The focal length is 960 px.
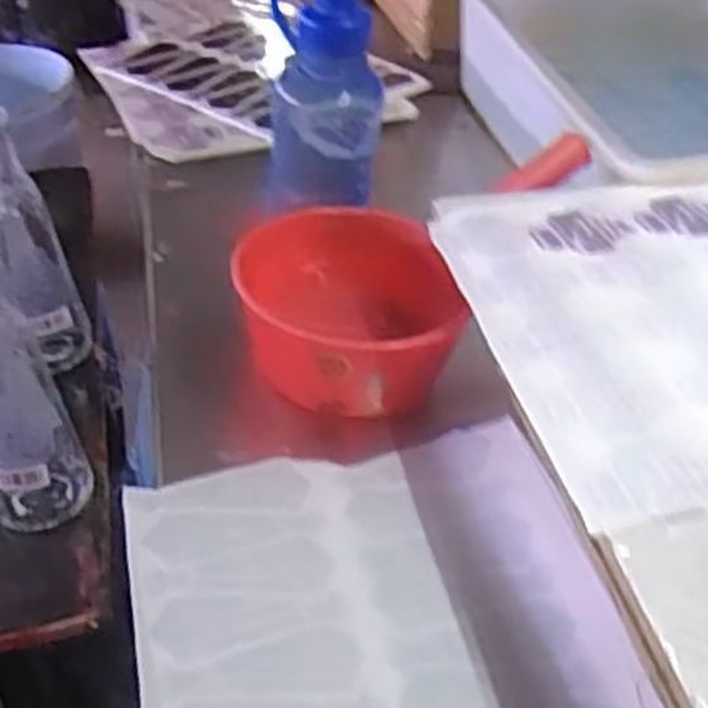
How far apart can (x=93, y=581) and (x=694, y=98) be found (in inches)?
33.98

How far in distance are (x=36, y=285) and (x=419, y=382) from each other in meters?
0.294

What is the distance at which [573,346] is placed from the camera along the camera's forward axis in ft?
1.849

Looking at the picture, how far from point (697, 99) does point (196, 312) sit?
677 millimetres

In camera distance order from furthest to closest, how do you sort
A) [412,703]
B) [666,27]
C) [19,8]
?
[19,8] → [666,27] → [412,703]

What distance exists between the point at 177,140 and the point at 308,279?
0.284 meters

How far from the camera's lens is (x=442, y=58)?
1.227 m

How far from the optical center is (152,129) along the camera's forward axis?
96.1cm

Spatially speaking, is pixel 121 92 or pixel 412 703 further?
pixel 121 92

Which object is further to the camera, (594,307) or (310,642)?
(594,307)

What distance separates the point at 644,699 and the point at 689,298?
24.8 centimetres

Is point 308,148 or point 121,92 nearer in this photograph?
point 308,148

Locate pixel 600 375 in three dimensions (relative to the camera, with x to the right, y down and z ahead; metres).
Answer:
(0.138, 0.012, 0.541)

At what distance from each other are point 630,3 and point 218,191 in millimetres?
595

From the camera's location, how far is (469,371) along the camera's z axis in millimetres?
869

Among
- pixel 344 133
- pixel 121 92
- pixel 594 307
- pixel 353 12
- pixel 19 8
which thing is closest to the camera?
pixel 594 307

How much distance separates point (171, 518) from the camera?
588 millimetres

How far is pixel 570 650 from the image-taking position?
53.2cm

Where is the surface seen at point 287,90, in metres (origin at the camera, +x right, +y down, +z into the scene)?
(-0.050, -0.199, 0.714)

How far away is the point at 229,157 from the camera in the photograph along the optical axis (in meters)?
0.952

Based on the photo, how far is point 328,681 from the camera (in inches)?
19.96

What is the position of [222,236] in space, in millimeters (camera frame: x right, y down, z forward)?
(-118, -105, 850)

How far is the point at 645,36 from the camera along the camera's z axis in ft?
3.709
